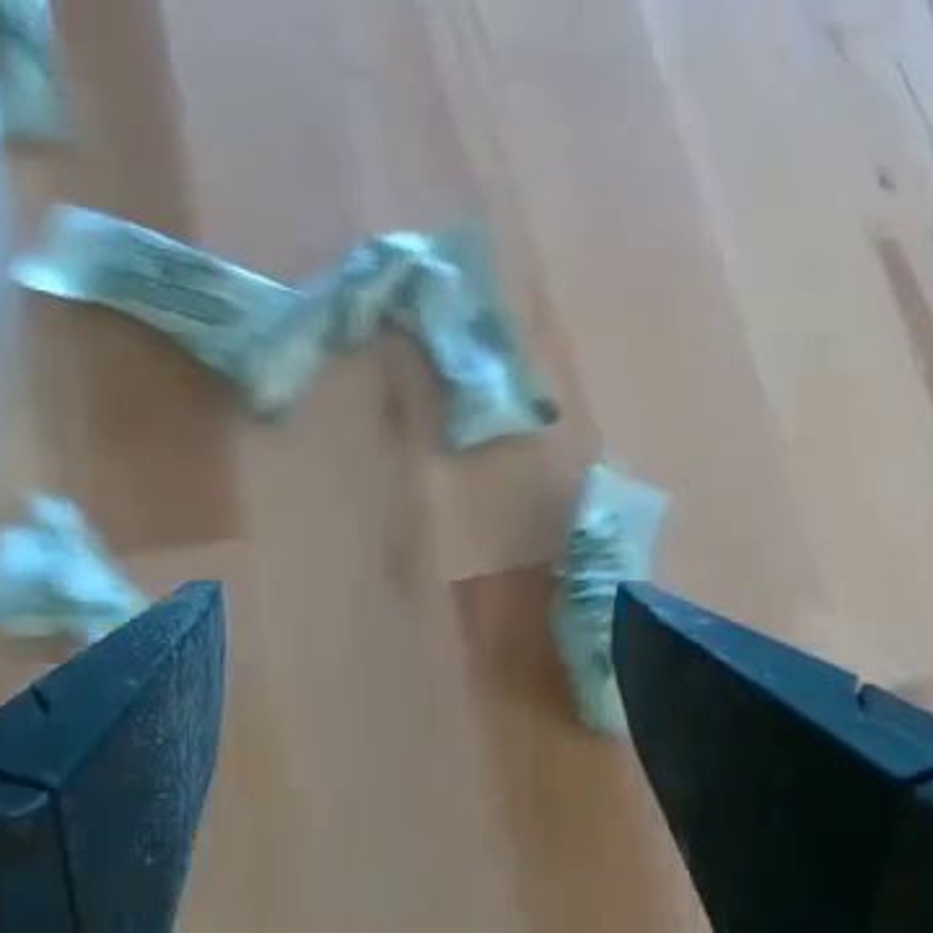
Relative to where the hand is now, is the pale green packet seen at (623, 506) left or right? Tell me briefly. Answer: The pale green packet seen at (623, 506)? right.
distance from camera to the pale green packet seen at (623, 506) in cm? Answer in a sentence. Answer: I'd estimate 20 centimetres.
